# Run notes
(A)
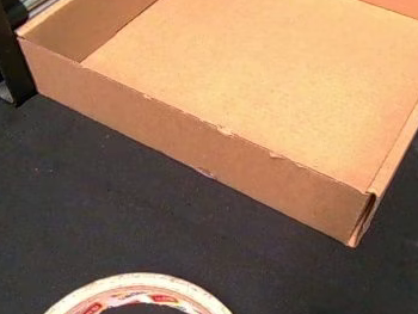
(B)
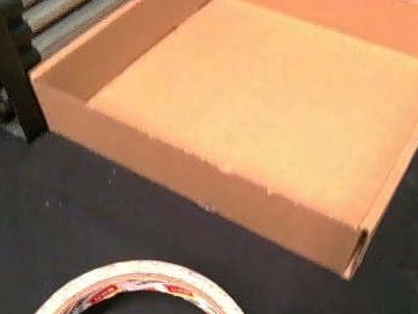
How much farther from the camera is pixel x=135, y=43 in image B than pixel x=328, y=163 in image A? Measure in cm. 8.9 centimetres
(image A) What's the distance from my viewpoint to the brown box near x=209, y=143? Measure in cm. ~21.4 centimetres
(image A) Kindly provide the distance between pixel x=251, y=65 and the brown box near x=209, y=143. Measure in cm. ~9.5 centimetres
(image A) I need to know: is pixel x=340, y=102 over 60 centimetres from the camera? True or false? false
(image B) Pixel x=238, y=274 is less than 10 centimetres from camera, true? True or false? false
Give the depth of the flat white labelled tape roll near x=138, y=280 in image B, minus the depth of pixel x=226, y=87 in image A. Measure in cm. -8.2 centimetres
